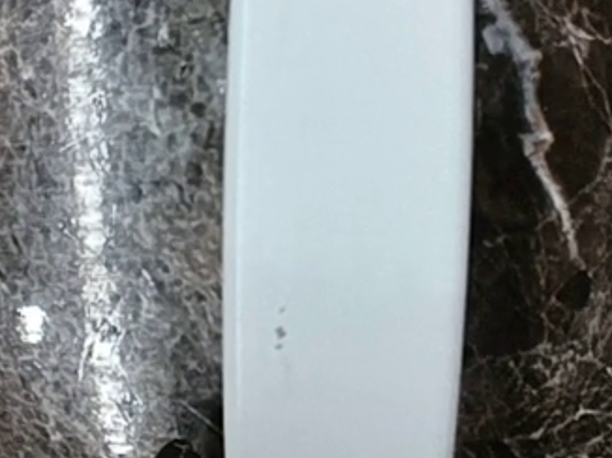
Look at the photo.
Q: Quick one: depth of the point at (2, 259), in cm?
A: 10.7cm
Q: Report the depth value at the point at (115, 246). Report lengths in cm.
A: 10.4cm
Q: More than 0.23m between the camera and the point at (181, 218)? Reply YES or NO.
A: NO
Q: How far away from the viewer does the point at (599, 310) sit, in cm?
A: 9.8cm
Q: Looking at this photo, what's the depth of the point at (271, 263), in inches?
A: 2.9in
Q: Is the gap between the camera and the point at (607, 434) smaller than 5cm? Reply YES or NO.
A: NO
